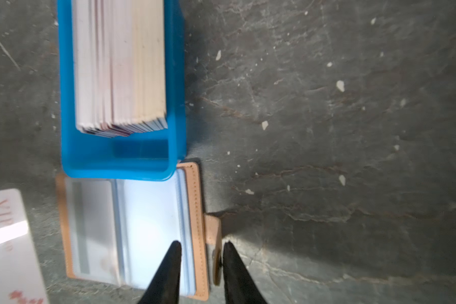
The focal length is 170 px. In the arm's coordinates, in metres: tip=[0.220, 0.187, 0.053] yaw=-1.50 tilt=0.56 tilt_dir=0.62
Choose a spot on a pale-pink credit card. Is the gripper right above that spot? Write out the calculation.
Pale-pink credit card: pixel (5, 276)
Where the gripper would land: (222, 220)
Gap right in the image: about -0.122 m
Gap up in the image: about -0.023 m
Image right, in the arm's axes = (cos(yaw), sin(yaw)) = (cos(-1.50), sin(-1.50)) = (0.071, -0.997)
Image up, in the arm's axes = (-sin(yaw), cos(yaw)) = (0.997, 0.071)
Move = gap right * image right + gap up * image up = -0.122 * (0.071, -0.997) + (-0.023) * (0.997, 0.071) = (-0.032, 0.120) m
New position = tip + move = (0.220, 0.187) + (-0.032, 0.120) = (0.188, 0.307) m
Length of the move = sqrt((-0.032)^2 + 0.120^2) = 0.124 m
Lined up (within 0.02 m)? 0.124 >= 0.02, so no
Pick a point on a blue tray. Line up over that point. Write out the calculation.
Blue tray: pixel (144, 155)
Where the gripper would land: (222, 220)
Gap right in the image: about -0.072 m
Gap up in the image: about 0.047 m
Image right, in the arm's axes = (cos(yaw), sin(yaw)) = (cos(-1.50), sin(-1.50)) = (0.071, -0.997)
Image up, in the arm's axes = (-sin(yaw), cos(yaw)) = (0.997, 0.071)
Move = gap right * image right + gap up * image up = -0.072 * (0.071, -0.997) + 0.047 * (0.997, 0.071) = (0.042, 0.075) m
New position = tip + move = (0.220, 0.187) + (0.042, 0.075) = (0.262, 0.262) m
Length of the move = sqrt(0.042^2 + 0.075^2) = 0.086 m
Lined up before the move (within 0.02 m)? 0.086 >= 0.02, so no
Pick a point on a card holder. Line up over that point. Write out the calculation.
Card holder: pixel (103, 231)
Where the gripper would land: (222, 220)
Gap right in the image: about -0.115 m
Gap up in the image: about -0.022 m
Image right, in the arm's axes = (cos(yaw), sin(yaw)) = (cos(-1.50), sin(-1.50)) = (0.071, -0.997)
Image up, in the arm's axes = (-sin(yaw), cos(yaw)) = (0.997, 0.071)
Move = gap right * image right + gap up * image up = -0.115 * (0.071, -0.997) + (-0.022) * (0.997, 0.071) = (-0.030, 0.113) m
New position = tip + move = (0.220, 0.187) + (-0.030, 0.113) = (0.190, 0.300) m
Length of the move = sqrt((-0.030)^2 + 0.113^2) = 0.117 m
Lined up before the move (within 0.02 m)? 0.117 >= 0.02, so no
